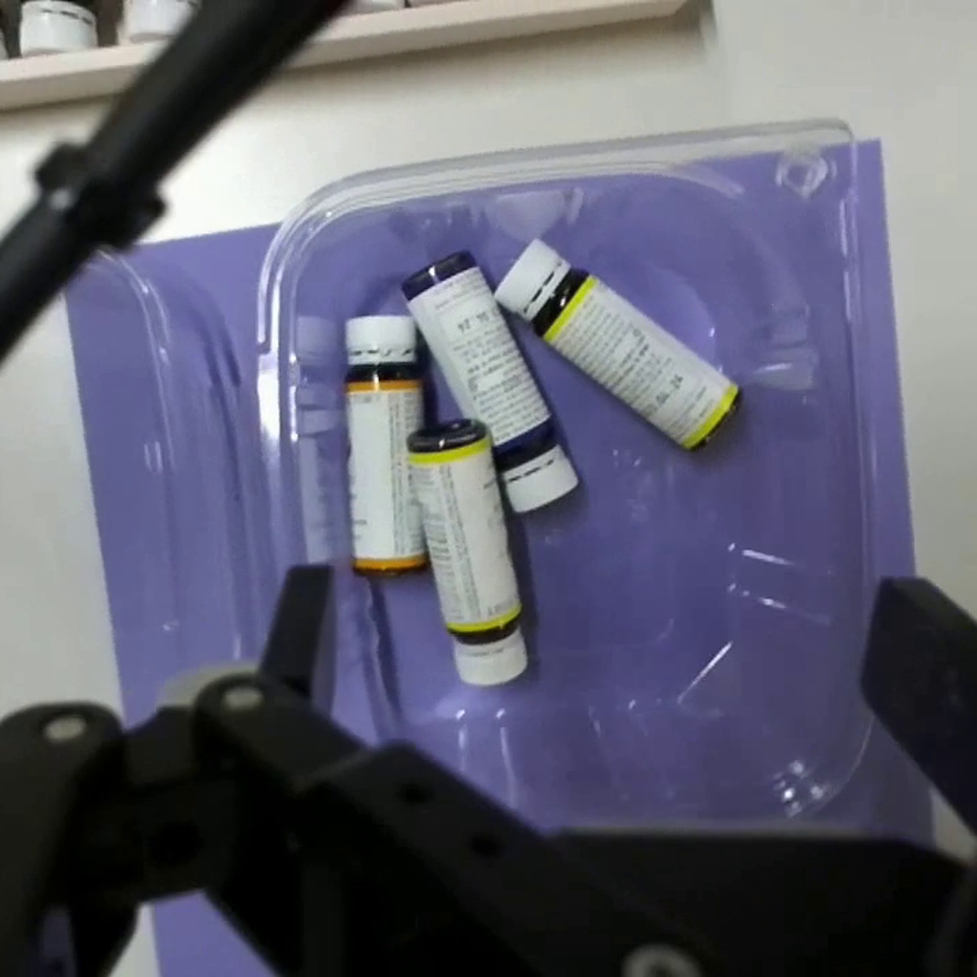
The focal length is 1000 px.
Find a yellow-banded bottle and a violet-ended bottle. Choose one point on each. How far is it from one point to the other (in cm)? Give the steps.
Yellow-banded bottle: at (622, 349), depth ≈ 28.9 cm
Violet-ended bottle: at (489, 373), depth ≈ 29.1 cm
Gap in the image plane ≈ 3.9 cm
Depth gap = 29.1 - 28.9 = 0.2 cm
Distance = sqrt(gap in the image plane^2 + depth gap^2) = sqrt(3.9^2 + 0.2^2) = 3.9 cm
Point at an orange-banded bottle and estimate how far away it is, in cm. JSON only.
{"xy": [386, 455], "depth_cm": 29.4}
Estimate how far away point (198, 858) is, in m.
0.12
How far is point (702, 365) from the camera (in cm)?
29.2
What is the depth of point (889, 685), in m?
0.15
